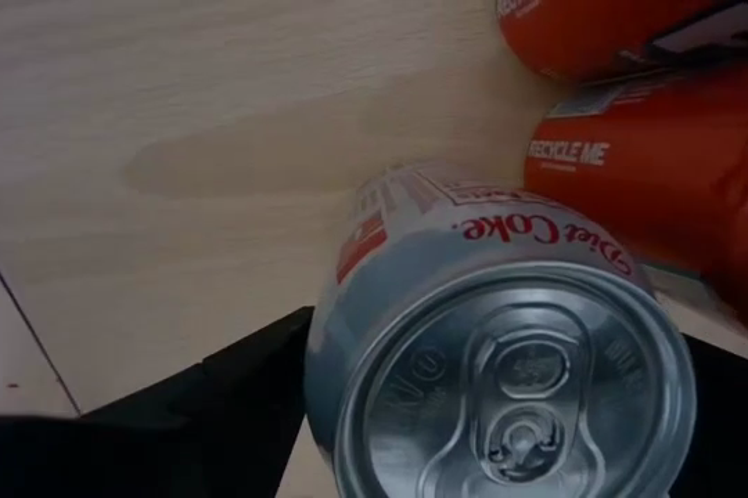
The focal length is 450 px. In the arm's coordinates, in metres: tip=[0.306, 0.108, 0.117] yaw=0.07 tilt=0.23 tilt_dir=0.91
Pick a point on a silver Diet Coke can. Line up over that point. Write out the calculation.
Silver Diet Coke can: pixel (500, 360)
Where the gripper would land: (468, 331)
Error right in the picture ≈ -0.004 m
Error up in the picture ≈ 0.010 m (measured parallel to the ground, though from here the point appears below the landing spot)
Picture right, in the arm's axes = (cos(yaw), sin(yaw)) = (cos(0.07), sin(0.07)) = (0.998, 0.070)
Picture up, in the arm's axes = (-sin(yaw), cos(yaw)) = (-0.070, 0.998)
Move = error right × picture right + error up × picture up = -0.004 × (0.998, 0.070) + 0.010 × (-0.070, 0.998) = (-0.005, 0.010) m
Target = tip + move = (0.306, 0.108) + (-0.005, 0.010) = (0.301, 0.118) m
Length of the move = √((-0.005)² + 0.010²) = 0.011 m
Already lined up (within 0.02 m)? 0.011 < 0.02, so yes
